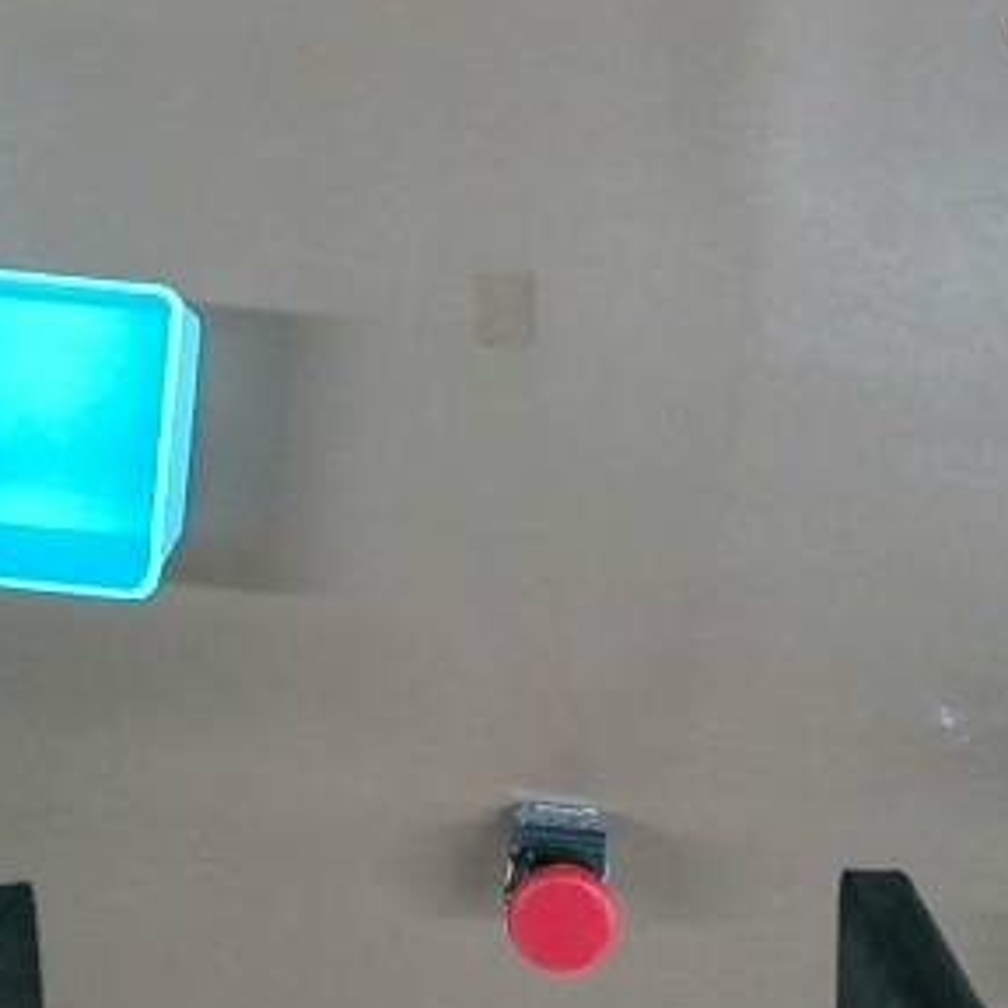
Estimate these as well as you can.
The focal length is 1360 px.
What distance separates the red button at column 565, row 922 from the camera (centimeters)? It's roughly 47.9 cm from the lens.
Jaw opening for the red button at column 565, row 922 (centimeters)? Probably around 3.8 cm.
